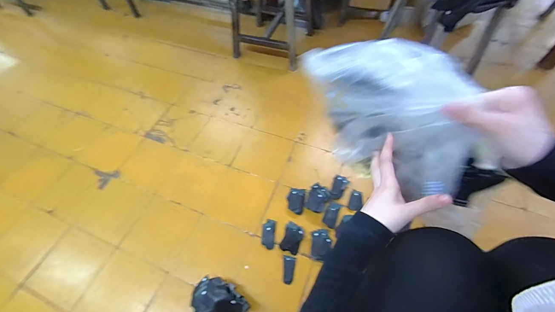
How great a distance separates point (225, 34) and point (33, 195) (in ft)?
4.08

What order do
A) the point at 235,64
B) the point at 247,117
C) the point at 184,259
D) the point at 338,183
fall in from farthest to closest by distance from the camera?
the point at 235,64
the point at 247,117
the point at 338,183
the point at 184,259

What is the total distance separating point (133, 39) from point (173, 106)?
563mm

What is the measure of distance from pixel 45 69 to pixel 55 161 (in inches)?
23.26

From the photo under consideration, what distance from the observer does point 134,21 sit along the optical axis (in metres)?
1.50

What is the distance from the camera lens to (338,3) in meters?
1.32

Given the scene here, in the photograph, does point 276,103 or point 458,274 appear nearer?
point 458,274

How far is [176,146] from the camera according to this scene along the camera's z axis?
0.99m

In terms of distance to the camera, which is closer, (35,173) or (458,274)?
(458,274)

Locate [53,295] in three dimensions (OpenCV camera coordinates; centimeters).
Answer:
(-63.0, 39.2, 70.5)

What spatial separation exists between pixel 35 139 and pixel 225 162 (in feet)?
2.55

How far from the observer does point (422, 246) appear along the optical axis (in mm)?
348

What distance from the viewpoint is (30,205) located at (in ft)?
2.78

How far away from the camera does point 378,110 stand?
37.9 centimetres

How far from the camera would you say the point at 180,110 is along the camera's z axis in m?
1.08

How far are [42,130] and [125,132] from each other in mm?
337

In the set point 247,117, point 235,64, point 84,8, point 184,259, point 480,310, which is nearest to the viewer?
point 480,310

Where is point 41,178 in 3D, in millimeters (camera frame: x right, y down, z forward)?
(-857, 82, 906)

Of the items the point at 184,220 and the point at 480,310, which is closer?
the point at 480,310

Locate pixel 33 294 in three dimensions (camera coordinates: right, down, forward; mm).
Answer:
(-682, 387, 701)

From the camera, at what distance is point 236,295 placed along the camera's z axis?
66.8cm

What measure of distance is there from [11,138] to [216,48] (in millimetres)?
1087

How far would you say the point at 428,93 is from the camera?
323mm
